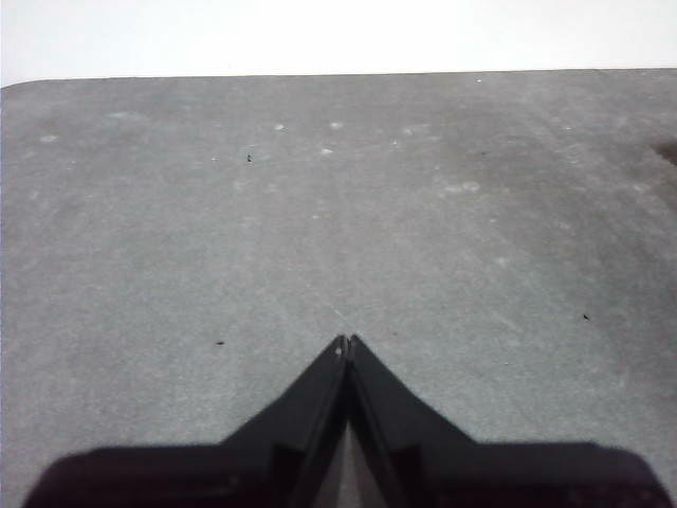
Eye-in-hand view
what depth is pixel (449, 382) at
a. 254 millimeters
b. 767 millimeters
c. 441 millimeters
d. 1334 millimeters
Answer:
a
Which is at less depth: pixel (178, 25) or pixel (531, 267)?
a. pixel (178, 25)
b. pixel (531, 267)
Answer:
b
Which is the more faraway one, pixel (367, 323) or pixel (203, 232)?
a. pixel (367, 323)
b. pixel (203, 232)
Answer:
b
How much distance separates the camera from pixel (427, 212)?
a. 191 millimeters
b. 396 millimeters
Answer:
b
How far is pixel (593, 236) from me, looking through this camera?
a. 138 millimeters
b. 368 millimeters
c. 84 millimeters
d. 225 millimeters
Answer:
b
